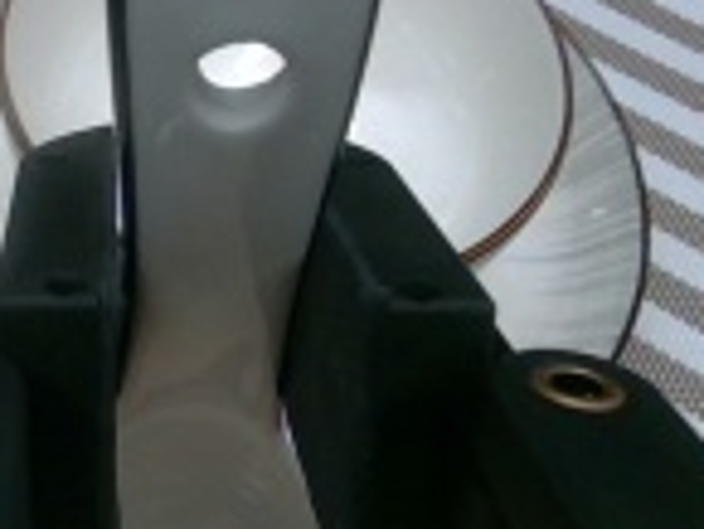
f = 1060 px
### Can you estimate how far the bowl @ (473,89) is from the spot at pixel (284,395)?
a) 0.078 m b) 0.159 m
b)

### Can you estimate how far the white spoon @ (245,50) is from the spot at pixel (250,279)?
0.021 m.

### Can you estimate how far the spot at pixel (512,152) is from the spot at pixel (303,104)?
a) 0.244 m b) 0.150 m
b)

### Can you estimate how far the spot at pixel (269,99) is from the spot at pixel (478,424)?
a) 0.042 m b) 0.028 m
b)

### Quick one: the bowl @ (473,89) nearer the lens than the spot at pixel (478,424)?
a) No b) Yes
a)

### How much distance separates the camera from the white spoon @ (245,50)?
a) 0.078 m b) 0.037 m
a)

